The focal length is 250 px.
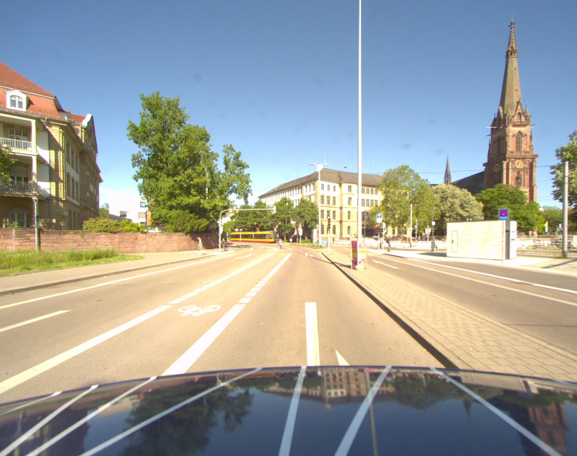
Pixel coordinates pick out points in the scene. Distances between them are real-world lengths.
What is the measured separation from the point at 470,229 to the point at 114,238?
102ft

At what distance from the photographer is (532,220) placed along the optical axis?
70692 mm

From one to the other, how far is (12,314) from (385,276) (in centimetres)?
1134

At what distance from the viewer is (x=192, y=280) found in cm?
1081

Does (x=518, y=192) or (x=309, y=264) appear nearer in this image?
(x=309, y=264)

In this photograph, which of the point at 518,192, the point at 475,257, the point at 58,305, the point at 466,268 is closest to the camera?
the point at 58,305

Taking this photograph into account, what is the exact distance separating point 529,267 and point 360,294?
1342cm

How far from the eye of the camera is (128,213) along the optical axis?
80.1 metres

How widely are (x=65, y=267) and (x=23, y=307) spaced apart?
26.8 feet

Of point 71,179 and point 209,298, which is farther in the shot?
point 71,179

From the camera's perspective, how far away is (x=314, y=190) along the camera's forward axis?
77.6m

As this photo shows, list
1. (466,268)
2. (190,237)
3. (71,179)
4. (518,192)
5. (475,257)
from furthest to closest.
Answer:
(518,192)
(71,179)
(190,237)
(475,257)
(466,268)

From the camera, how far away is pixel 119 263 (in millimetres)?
17128

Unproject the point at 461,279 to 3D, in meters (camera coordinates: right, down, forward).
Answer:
(7.15, 2.10, 9.76)

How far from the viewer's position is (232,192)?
36871mm

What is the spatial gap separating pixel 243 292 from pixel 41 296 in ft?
21.9

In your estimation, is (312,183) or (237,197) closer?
(237,197)

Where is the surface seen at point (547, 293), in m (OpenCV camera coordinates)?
(8.14, 2.04, 7.21)

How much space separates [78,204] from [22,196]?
13.3 metres

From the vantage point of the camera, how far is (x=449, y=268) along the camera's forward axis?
13.4 meters

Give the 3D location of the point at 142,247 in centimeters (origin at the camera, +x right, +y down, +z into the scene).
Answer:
(-1510, 213, 2721)

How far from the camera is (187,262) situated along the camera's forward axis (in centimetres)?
2007

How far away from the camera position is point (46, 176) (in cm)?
3156
